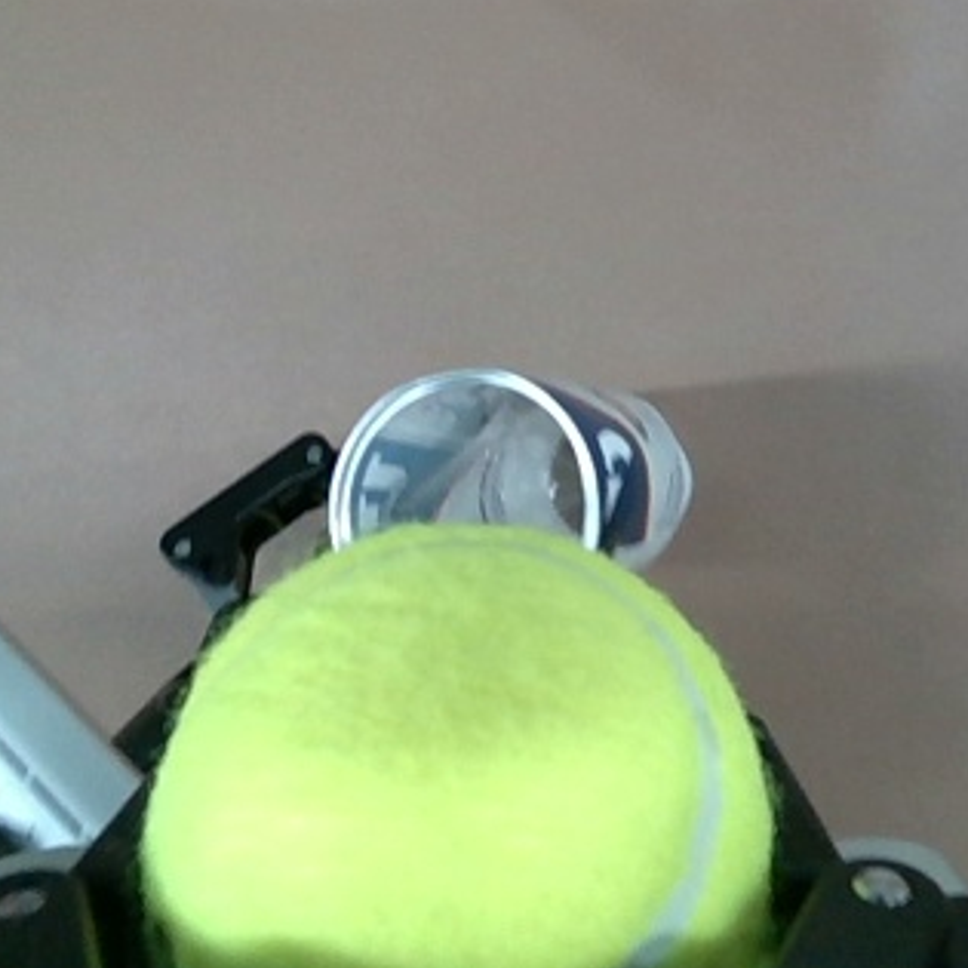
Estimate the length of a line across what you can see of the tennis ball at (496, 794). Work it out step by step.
True size ~ 6.4 cm
Edge pixels: (152, 794), (766, 794)
Apparent size = 766 - 152 = 614 px
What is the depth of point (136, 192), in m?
0.562
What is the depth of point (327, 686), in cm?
11.8
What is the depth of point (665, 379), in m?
0.508
